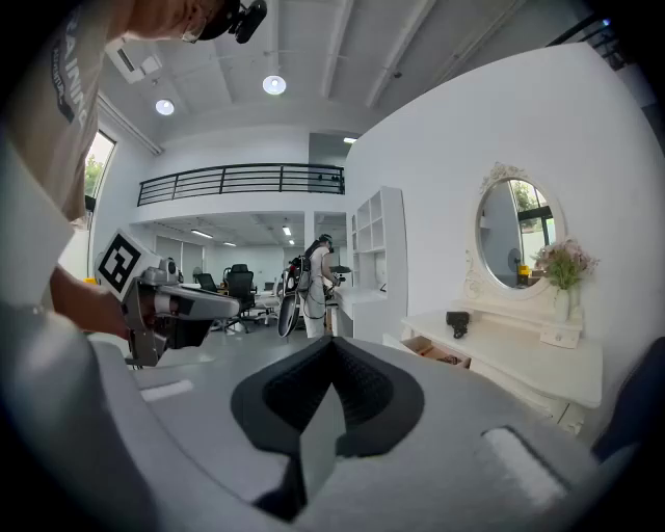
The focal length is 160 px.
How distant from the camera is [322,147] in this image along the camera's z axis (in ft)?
12.065

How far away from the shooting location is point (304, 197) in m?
3.283

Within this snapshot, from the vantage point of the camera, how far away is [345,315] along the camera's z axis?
1.854 metres

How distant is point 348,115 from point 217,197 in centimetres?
366.8

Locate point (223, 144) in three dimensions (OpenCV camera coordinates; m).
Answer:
(-2.746, -2.947, 2.949)

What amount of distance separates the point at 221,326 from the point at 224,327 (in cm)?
6.9

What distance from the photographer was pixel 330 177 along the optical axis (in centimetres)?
350.8

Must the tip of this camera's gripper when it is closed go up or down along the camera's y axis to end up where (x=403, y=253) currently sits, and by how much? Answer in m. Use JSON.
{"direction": "up", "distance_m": 0.134}

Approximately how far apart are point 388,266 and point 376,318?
51.0 cm

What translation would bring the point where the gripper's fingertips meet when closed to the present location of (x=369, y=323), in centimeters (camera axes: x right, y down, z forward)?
(35.7, 53.8, 129.2)

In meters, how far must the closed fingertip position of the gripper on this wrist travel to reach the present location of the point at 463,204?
1.206

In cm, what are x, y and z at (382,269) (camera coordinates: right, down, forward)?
(65.6, 11.1, 197.4)

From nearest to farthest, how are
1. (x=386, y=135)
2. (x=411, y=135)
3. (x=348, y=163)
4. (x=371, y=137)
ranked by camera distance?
1. (x=411, y=135)
2. (x=386, y=135)
3. (x=371, y=137)
4. (x=348, y=163)

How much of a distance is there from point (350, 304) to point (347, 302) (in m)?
0.100

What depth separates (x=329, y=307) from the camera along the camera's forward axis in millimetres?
1980

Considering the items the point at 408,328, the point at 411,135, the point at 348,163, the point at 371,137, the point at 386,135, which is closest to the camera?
the point at 408,328

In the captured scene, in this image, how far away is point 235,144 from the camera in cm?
301.5

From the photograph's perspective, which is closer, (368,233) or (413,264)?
(413,264)

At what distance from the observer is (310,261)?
5.358 ft

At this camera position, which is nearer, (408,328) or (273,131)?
(408,328)

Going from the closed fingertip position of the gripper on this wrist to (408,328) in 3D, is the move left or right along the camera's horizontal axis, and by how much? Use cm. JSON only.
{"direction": "right", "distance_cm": 46.4}

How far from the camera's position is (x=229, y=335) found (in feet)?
6.919

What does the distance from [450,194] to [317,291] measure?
1481 millimetres

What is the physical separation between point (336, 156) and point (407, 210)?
336.1 cm

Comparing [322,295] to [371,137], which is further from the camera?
[371,137]

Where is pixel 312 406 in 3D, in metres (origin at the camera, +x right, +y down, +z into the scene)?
(-0.013, 0.092, 0.078)

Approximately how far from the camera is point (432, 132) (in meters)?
0.937
